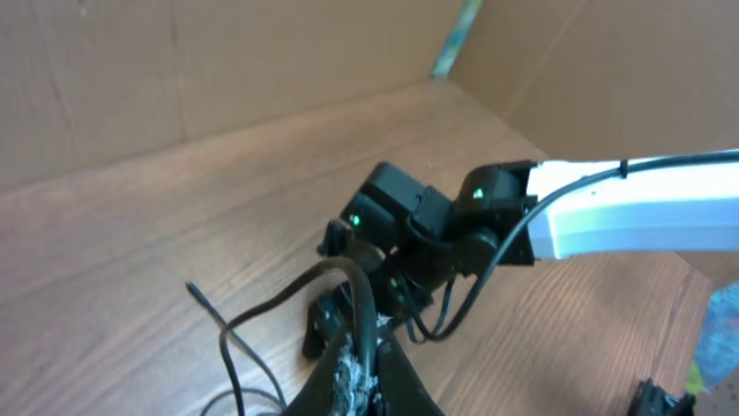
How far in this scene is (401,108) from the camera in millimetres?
893

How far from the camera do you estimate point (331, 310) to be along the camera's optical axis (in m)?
0.379

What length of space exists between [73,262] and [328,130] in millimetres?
469

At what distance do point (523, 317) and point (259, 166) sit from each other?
495mm

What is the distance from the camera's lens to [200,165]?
0.599 m

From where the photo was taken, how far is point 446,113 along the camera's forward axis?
940 millimetres

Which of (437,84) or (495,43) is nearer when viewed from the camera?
(495,43)

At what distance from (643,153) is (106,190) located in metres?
0.997

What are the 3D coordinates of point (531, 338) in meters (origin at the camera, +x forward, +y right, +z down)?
(0.569, 0.246, 0.196)

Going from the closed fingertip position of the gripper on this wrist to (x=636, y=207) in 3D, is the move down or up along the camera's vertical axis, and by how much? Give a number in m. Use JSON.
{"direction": "up", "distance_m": 0.035}

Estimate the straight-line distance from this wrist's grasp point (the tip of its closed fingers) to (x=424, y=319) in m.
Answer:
0.462

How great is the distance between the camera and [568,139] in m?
0.899

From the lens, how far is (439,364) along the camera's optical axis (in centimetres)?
49.7

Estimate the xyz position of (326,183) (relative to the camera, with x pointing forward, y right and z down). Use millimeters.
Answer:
(657, -77, -45)

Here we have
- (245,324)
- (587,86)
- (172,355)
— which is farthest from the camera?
(587,86)

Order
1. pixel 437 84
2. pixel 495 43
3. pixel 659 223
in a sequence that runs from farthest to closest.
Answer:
pixel 437 84
pixel 495 43
pixel 659 223

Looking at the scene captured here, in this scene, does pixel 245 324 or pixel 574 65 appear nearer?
pixel 245 324

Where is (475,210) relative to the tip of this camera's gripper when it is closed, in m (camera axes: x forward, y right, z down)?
(0.204, 0.084, -0.032)

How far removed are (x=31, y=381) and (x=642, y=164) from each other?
56.9 centimetres

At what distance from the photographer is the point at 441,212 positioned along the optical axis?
33.9cm

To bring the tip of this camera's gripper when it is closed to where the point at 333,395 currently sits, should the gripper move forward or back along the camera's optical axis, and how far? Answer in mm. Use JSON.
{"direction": "back", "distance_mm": 36}

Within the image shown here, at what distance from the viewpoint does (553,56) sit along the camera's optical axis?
851 millimetres

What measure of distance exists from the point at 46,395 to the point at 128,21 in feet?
1.357

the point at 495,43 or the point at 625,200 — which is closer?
the point at 625,200

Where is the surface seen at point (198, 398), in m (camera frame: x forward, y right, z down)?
(0.392, -0.182, 0.199)

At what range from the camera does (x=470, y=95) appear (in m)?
1.040

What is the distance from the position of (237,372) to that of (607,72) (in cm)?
88.4
